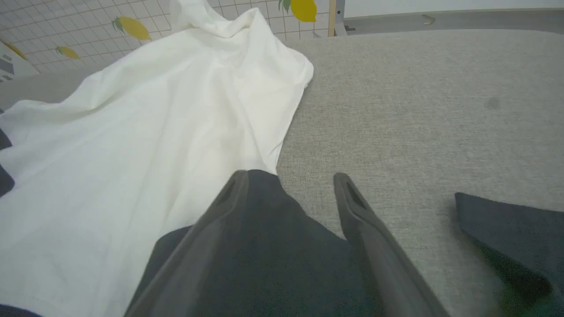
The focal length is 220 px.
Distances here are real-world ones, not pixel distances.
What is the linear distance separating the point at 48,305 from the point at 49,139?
15.6 centimetres

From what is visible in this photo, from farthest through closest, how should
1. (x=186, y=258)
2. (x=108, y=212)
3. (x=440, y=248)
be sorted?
(x=108, y=212) → (x=440, y=248) → (x=186, y=258)

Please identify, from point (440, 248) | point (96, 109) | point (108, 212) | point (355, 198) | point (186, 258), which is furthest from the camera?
point (96, 109)

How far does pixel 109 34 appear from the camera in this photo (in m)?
0.766

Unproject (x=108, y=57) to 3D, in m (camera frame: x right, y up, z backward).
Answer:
(-0.693, 0.404, -0.849)

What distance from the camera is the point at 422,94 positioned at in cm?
19.4

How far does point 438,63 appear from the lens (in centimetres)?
22.0

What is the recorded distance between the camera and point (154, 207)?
0.161 m

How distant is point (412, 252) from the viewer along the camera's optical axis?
0.123 metres

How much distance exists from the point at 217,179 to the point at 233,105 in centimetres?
7.1

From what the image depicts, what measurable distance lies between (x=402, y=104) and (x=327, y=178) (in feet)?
0.335

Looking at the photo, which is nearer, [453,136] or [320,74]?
[453,136]

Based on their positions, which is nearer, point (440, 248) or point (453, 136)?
point (440, 248)

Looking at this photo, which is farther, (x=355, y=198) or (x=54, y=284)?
(x=54, y=284)

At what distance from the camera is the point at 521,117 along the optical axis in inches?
6.72

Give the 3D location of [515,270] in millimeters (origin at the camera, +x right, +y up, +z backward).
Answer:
(128, -61, -110)

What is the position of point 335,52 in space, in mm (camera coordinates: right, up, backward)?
(64, 122, -251)

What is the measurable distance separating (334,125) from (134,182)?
0.173m

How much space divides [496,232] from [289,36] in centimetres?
77.3

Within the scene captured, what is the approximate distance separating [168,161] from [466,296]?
0.214 meters

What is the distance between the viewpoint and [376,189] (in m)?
0.147

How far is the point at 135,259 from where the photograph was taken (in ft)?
0.472

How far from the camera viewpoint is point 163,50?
0.783 ft
